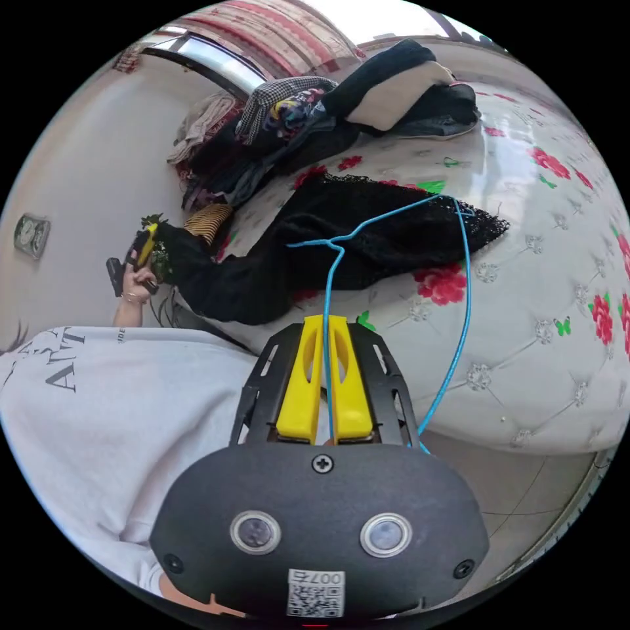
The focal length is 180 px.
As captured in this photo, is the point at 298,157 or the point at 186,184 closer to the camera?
the point at 298,157

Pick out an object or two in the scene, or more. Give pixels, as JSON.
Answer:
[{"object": "black long skirt", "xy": [348, 245]}, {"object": "bed", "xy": [551, 367]}, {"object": "blue clothes hanger", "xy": [468, 302]}, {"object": "white T-shirt", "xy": [99, 419]}]

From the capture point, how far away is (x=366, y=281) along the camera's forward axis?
12.73 inches

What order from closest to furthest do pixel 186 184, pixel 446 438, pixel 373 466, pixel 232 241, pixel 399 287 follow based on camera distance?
pixel 373 466 < pixel 446 438 < pixel 399 287 < pixel 232 241 < pixel 186 184

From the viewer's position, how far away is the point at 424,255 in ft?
0.871

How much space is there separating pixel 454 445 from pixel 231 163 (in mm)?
1247

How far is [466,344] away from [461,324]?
0.099 feet

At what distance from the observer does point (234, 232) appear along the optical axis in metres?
0.846

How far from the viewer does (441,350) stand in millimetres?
233

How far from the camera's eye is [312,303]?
400 millimetres

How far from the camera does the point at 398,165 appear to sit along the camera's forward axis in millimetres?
373

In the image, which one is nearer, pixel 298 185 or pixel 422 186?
pixel 422 186

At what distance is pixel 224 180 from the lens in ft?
2.453

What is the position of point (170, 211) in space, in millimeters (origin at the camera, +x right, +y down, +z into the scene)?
(-1277, -961, 1156)

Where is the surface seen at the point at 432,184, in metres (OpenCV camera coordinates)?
(0.265, -0.312, 0.303)

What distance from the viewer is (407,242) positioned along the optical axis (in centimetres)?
28.5

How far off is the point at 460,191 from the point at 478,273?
20.8 cm

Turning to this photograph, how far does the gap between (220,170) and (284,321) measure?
3.002ft
